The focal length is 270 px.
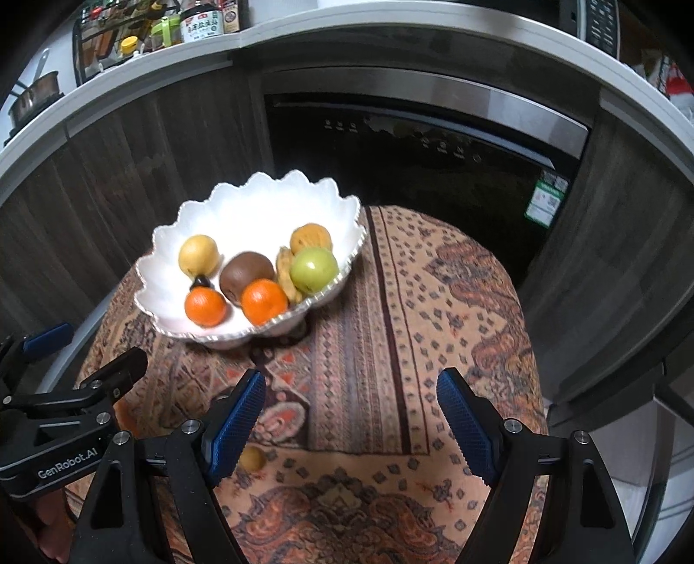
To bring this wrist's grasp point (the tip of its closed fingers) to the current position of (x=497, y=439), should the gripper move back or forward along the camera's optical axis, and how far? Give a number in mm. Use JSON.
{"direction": "back", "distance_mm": 64}

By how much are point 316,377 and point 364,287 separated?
0.391 ft

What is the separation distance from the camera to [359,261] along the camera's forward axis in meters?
0.339

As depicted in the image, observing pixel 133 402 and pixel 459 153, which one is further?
pixel 459 153

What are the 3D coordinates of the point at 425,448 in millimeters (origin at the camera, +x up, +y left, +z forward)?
(-129, -64, 198)

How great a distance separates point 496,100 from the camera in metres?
0.242

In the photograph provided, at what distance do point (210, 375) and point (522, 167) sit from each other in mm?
472

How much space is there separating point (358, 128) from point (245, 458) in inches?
19.24

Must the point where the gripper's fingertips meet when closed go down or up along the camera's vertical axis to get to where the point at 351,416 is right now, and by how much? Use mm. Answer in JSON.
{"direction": "down", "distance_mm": 68}

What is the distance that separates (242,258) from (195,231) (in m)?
0.141

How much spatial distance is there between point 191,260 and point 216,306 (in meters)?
0.085

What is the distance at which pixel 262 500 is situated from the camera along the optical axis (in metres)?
0.168

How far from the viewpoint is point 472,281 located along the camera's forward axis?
0.313 metres

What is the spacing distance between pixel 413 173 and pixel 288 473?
45.1 cm

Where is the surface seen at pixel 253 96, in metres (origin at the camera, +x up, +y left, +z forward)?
(0.450, 0.217, 0.443)

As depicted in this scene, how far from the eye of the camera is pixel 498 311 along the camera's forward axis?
0.931 feet

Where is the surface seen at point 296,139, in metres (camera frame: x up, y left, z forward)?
(0.335, 0.117, 0.487)

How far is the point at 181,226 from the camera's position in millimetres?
322

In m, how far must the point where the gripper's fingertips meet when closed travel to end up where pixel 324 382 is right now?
0.124

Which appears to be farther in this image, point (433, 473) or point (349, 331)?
point (349, 331)

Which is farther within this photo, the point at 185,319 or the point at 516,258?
the point at 516,258

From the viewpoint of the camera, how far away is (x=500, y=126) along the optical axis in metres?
0.271

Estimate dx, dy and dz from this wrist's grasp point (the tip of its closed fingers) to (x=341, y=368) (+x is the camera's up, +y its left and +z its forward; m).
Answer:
(-0.030, 0.010, 0.122)

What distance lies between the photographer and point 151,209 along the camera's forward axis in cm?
39.7

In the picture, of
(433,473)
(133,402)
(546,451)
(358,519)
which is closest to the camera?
(546,451)

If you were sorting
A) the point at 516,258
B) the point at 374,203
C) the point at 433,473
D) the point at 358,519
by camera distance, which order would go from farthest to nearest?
the point at 374,203
the point at 516,258
the point at 433,473
the point at 358,519

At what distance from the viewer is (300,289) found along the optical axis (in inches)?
10.34
